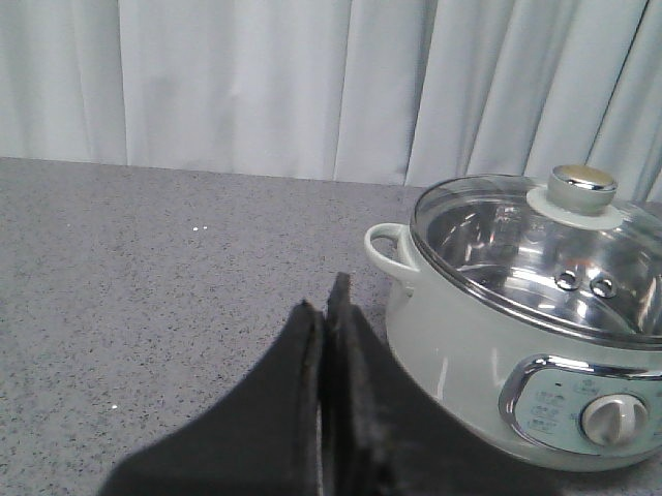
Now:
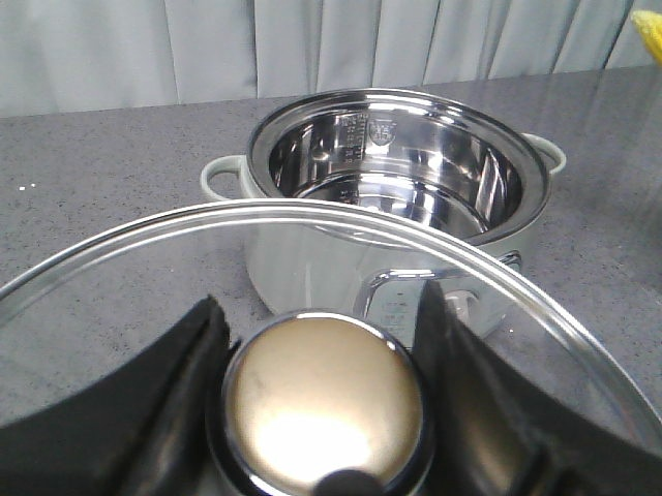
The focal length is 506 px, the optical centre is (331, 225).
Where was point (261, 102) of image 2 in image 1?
[407, 190]
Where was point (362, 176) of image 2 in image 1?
[513, 269]
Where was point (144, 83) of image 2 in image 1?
[308, 158]
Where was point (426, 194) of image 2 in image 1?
[580, 300]
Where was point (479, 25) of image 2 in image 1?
[642, 147]
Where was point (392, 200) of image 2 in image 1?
[542, 299]
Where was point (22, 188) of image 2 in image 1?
[195, 229]
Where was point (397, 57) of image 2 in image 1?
[550, 167]
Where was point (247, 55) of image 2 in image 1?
[404, 146]
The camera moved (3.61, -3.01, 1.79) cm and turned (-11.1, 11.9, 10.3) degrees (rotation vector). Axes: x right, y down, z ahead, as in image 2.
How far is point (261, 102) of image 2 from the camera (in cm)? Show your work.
Match in image 1: (407, 190)
Lens distortion: small
Corrected for the turn = (407, 190) rotated by (11.1, -11.9, -10.3) degrees = (286, 86)
Disparity in x = 286 − 261 = 25 px
Pixels from centre = 286 − 331 = -45 px
Depth = (focal length × move right − pixels from centre × move ahead) ÷ disparity = (506 × 3.61 − (-45) × 1.79) ÷ 25 = (1826.66 − (-80.55)) ÷ 25 = 1907.21 ÷ 25 = 76.3 cm
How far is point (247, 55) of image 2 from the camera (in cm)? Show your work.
Match in image 1: (404, 146)
Lens distortion: small
Corrected for the turn = (404, 146) rotated by (11.1, -11.9, -10.3) degrees = (274, 39)
Disparity in x = 274 − 247 = 27 px
Pixels from centre = 274 − 331 = -57 px
Depth = (focal length × move right − pixels from centre × move ahead) ÷ disparity = (506 × 3.61 − (-57) × 1.79) ÷ 27 = (1826.66 − (-102.03)) ÷ 27 = 1928.69 ÷ 27 = 71.4 cm
